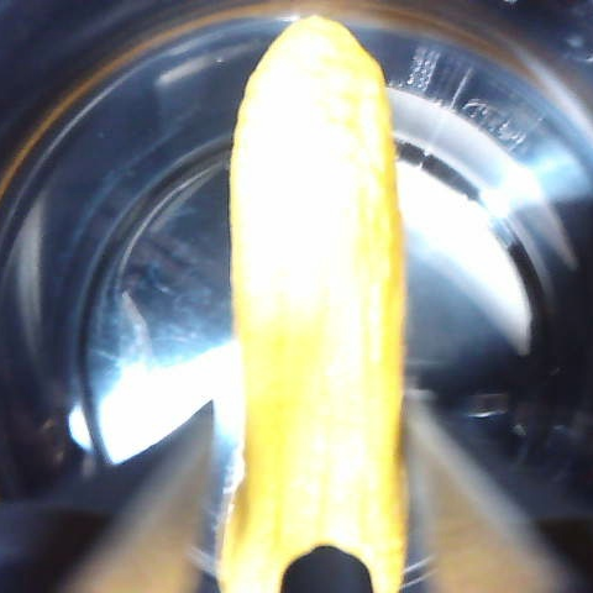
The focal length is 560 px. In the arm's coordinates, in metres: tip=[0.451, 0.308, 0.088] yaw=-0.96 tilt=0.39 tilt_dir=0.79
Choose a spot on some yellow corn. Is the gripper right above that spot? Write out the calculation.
Yellow corn: pixel (316, 284)
Where the gripper would land: (319, 402)
Offset right in the picture ≈ 0.001 m
Offset up in the picture ≈ 0.027 m
Picture right, in the arm's axes = (cos(yaw), sin(yaw)) = (cos(-0.96), sin(-0.96)) = (0.574, -0.819)
Picture up, in the arm's axes = (-sin(yaw), cos(yaw)) = (0.819, 0.574)
Move = offset right * picture right + offset up * picture up = 0.001 * (0.574, -0.819) + 0.027 * (0.819, 0.574) = (0.023, 0.015) m
Goal = tip + move = (0.451, 0.308) + (0.023, 0.015) = (0.474, 0.323) m
Length of the move = sqrt(0.023^2 + 0.015^2) = 0.027 m
Lined up (within 0.02 m)? 0.027 >= 0.02, so no
